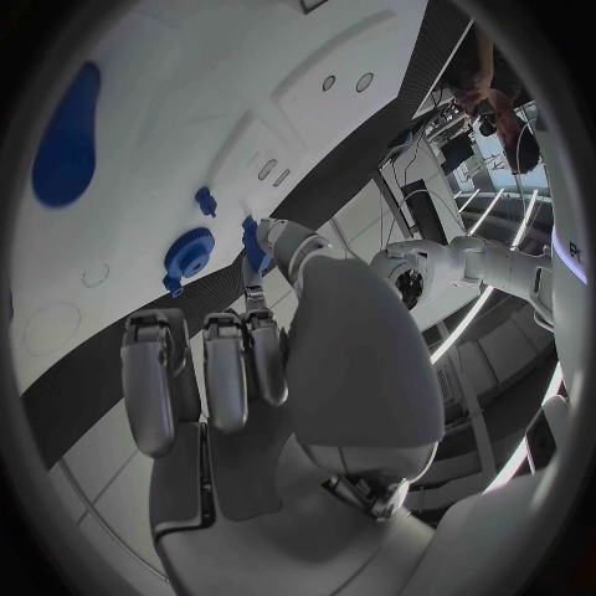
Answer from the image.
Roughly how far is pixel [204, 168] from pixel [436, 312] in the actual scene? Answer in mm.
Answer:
1788 millimeters
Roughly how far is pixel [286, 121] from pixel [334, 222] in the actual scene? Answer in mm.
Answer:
1365 millimeters
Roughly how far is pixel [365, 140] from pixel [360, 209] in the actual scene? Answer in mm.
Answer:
1088 millimeters
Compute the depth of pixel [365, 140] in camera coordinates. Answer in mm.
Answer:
279 millimeters
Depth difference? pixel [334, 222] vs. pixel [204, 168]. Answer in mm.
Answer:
1266 millimeters
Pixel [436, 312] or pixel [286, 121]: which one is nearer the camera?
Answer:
Pixel [286, 121]
